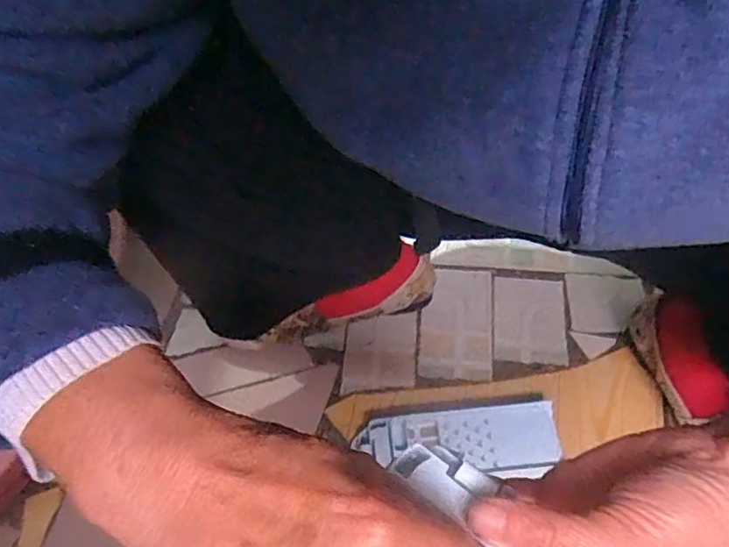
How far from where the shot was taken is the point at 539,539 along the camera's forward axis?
8.89 inches

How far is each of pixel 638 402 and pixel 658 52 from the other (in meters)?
0.477

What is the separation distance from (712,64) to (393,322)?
0.491 metres

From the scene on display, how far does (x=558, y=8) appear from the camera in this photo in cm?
21.0

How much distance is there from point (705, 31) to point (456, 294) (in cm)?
50.6

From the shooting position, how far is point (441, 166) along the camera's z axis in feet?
0.816

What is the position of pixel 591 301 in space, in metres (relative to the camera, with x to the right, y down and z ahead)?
(0.250, 0.031, 0.659)

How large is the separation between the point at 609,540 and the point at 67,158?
269 mm

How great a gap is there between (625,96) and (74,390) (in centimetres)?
21.4

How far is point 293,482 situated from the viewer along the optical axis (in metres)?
0.196

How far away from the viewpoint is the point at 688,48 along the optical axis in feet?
0.608

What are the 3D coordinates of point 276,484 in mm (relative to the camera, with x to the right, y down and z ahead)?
(-29, 69, 196)

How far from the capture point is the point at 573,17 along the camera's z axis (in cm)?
20.8

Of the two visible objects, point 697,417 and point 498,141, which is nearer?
point 498,141

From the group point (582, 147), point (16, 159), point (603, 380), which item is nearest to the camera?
point (582, 147)

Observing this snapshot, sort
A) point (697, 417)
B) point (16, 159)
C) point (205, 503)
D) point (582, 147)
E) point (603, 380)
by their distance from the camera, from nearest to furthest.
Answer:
point (205, 503) < point (582, 147) < point (16, 159) < point (697, 417) < point (603, 380)

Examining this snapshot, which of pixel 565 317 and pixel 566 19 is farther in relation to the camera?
pixel 565 317

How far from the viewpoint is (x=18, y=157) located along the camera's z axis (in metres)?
0.251

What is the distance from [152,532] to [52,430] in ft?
0.163

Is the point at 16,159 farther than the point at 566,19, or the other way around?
the point at 16,159

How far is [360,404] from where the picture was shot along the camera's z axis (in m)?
0.603

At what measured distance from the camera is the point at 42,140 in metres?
0.254

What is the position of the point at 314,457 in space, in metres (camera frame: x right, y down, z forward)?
(-0.017, 0.063, 0.204)
